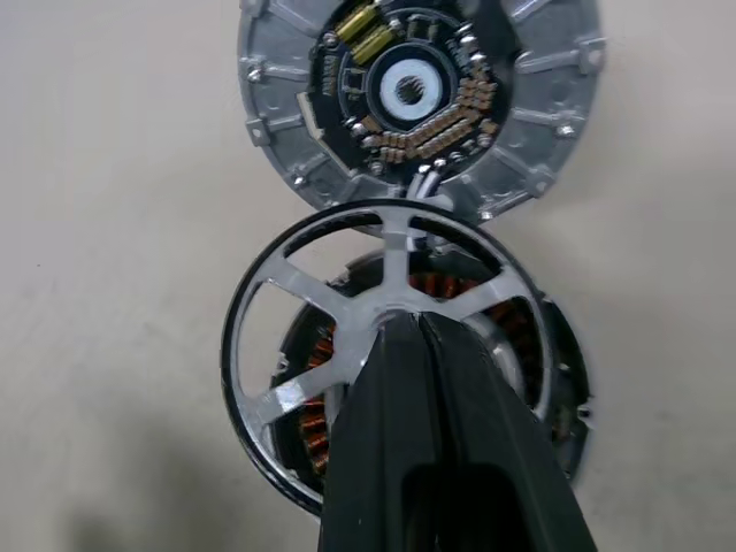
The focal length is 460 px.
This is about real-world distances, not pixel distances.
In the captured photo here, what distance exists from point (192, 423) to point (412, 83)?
14.8 centimetres

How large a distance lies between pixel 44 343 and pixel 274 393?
0.18 m

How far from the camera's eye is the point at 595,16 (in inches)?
4.11

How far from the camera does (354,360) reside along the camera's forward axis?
10.1 centimetres

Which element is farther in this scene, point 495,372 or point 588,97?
point 588,97

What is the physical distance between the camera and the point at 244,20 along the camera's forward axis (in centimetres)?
11.8

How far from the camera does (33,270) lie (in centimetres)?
24.8

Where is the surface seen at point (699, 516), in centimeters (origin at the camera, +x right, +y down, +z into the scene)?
(9.1, 6.5, 12.2)

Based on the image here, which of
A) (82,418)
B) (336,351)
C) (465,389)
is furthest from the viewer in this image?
(82,418)

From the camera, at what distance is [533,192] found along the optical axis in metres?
0.13

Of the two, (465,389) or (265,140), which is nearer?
(465,389)

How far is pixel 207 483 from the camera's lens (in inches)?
6.56

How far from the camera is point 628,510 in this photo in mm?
126

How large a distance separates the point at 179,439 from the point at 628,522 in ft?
0.51

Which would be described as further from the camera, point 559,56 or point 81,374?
point 81,374

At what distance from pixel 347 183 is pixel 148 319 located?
12.5cm

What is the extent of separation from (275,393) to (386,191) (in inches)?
2.70

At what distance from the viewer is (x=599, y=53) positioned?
107 mm

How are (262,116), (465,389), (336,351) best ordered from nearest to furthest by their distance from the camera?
1. (465,389)
2. (336,351)
3. (262,116)

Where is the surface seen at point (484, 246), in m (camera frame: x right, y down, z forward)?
(0.030, -0.007, 0.110)

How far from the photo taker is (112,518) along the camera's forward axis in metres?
0.17

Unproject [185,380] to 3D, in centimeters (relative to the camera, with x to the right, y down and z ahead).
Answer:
(-7.3, 4.3, 18.8)

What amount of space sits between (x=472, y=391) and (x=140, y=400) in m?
0.17
